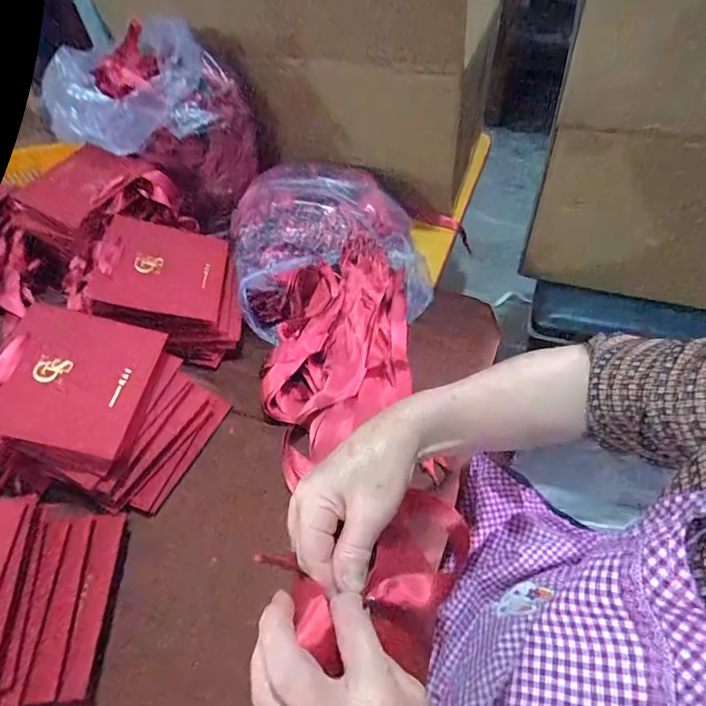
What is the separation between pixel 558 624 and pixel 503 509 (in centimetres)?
20.7

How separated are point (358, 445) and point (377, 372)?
24.8 cm

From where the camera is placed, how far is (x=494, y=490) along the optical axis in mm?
468

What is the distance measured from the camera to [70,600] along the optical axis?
40.2 centimetres

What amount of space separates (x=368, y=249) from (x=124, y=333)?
316 millimetres

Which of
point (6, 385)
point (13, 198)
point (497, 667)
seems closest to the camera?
point (497, 667)

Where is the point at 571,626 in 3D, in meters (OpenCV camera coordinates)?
(0.120, 0.150, 0.253)

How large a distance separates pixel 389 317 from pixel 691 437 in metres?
0.359

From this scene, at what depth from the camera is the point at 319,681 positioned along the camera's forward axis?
22.6 centimetres

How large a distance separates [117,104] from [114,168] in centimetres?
8.1

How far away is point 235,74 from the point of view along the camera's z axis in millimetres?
753

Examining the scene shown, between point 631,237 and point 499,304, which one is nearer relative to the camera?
point 631,237

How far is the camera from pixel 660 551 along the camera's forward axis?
0.220 m

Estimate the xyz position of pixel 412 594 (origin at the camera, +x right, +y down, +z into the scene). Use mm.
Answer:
(38, 154, 296)

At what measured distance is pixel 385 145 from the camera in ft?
3.693

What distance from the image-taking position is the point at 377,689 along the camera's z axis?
22.7cm

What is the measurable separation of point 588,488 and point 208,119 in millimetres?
937

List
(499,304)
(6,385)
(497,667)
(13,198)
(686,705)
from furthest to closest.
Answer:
(499,304), (13,198), (6,385), (497,667), (686,705)

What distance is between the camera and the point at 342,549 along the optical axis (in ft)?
0.946

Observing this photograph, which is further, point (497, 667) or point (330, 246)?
point (330, 246)

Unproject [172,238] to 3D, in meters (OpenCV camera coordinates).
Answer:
(-0.226, -0.143, 0.583)

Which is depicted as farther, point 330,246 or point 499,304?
point 499,304

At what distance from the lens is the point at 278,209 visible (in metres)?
0.631
